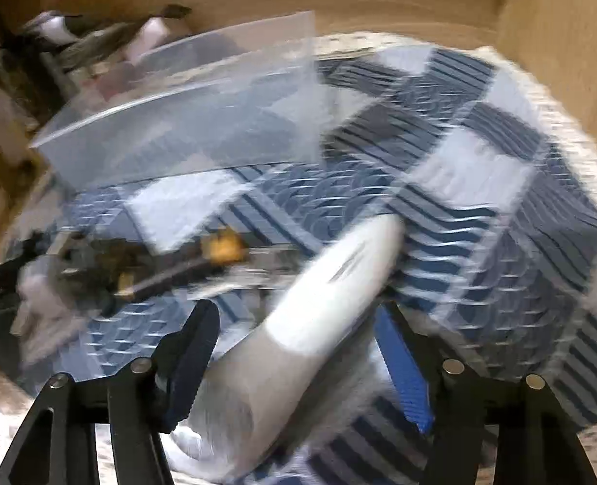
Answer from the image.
Query: What's the depth to the spot at pixel 256,10 (cm)?
Result: 29.9
Query: What is the depth value of the spot at pixel 287,38 (cm)?
Result: 24.5
Query: What is the depth separation between the spot at pixel 374,414 and the spot at pixel 496,44, the farther of the two (cm)?
Result: 14.3
Query: Range to the spot at pixel 394,416 (cm)?
Result: 11.1
Query: If you measured straight from the spot at pixel 310,289 to the spot at pixel 374,414 with a ruler, what would you get (cm)?
Result: 6.5
Query: Depth to the spot at pixel 310,289, please. Report lengths in cm.
Result: 13.5
Query: What is the depth value of the spot at pixel 353,282 (cm)?
Result: 13.4
